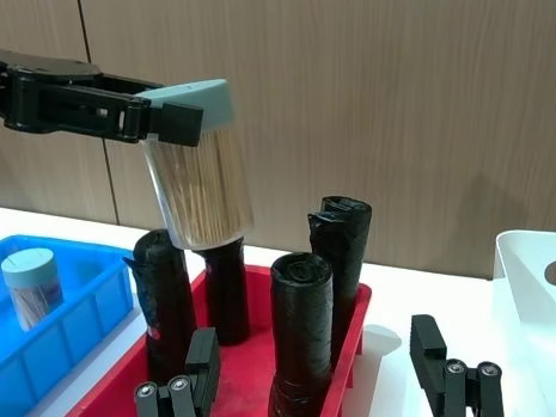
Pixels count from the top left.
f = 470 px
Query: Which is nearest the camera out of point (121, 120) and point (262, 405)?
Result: Point (121, 120)
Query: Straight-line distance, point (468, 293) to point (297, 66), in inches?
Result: About 13.8 inches
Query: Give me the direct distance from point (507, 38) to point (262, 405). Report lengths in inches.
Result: About 17.4 inches
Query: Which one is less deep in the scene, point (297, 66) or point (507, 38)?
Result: Point (507, 38)
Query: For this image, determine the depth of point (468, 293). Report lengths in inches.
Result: About 22.5 inches
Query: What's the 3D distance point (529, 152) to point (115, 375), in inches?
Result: About 18.7 inches
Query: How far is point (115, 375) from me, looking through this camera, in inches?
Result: About 14.5 inches
